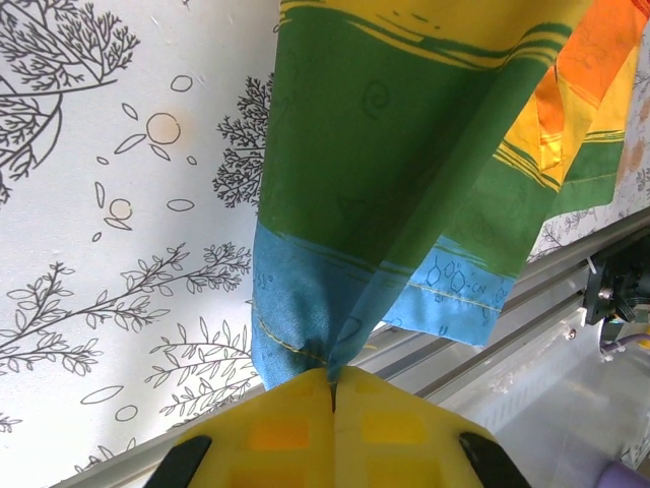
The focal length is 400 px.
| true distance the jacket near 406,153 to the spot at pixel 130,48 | 0.077 meters |
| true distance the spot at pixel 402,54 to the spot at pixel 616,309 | 0.402 meters |
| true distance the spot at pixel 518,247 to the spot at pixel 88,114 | 0.195 meters |
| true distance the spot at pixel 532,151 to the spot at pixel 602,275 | 0.212 meters |
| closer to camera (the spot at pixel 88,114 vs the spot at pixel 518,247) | the spot at pixel 88,114 |
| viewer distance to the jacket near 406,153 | 0.103 meters |
